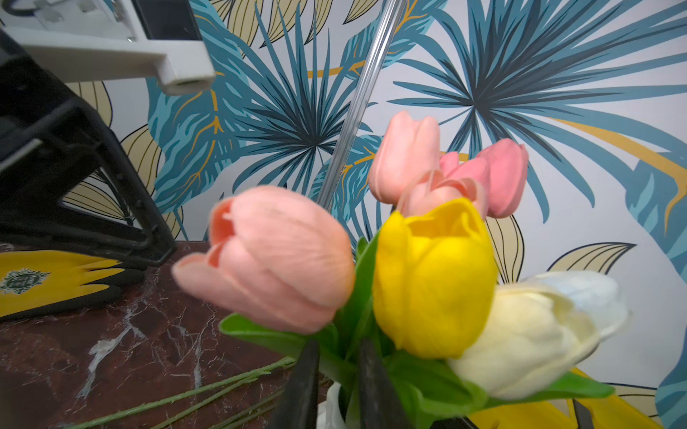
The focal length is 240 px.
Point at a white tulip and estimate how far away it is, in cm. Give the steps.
Location: (540, 335)
Edges: (492, 396), (563, 294)
Apparent size = sqrt((563 - 492)**2 + (396 - 294)**2) = 124 px
True size ~ 3.6 cm
Distance from the camera = focal length * true size / apparent size = 240 * 3.6 / 124 = 7.0 cm
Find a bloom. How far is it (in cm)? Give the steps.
Location: (406, 157)
Edges: (388, 203), (426, 117)
Apparent size = sqrt((426 - 388)**2 + (203 - 117)**2) = 94 px
True size ~ 4.2 cm
Distance from the camera = focal length * true size / apparent size = 240 * 4.2 / 94 = 10.7 cm
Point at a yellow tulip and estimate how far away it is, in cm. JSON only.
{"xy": [435, 267], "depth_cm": 5.5}
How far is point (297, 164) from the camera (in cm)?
67.4
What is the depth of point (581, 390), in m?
0.114
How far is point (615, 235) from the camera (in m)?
0.330
